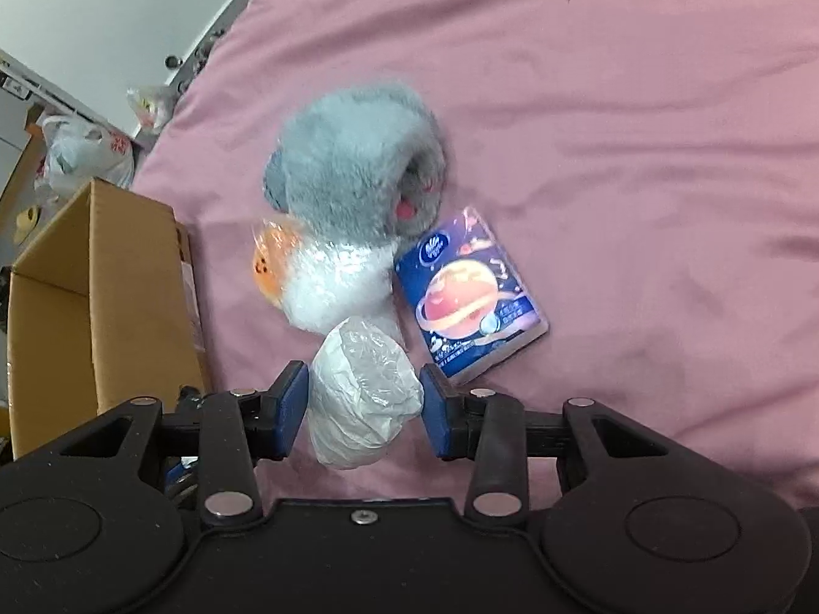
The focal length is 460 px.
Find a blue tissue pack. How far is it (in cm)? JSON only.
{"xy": [468, 299], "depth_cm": 19.6}
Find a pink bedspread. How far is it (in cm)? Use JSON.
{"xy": [618, 39], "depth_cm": 22.3}
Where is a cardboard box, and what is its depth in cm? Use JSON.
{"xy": [104, 329], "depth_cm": 22.6}
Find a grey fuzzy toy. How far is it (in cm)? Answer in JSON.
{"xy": [359, 163], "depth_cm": 20.4}
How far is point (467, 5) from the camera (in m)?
0.28
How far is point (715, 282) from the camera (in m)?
0.16
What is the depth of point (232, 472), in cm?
6.4
